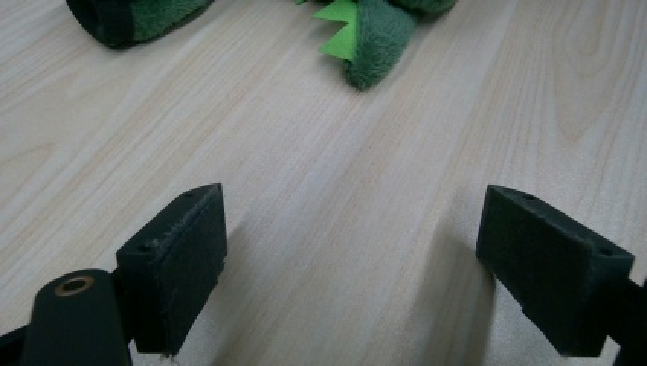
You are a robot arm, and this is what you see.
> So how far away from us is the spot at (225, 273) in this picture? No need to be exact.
4 inches
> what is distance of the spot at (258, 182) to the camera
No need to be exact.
4 inches
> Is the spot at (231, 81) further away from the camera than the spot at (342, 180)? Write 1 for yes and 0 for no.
1
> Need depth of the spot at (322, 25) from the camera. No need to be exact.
6 inches
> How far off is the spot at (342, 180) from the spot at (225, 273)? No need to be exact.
2 inches
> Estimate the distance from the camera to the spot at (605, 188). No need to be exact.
4 inches
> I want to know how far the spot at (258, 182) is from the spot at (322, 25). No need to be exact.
3 inches
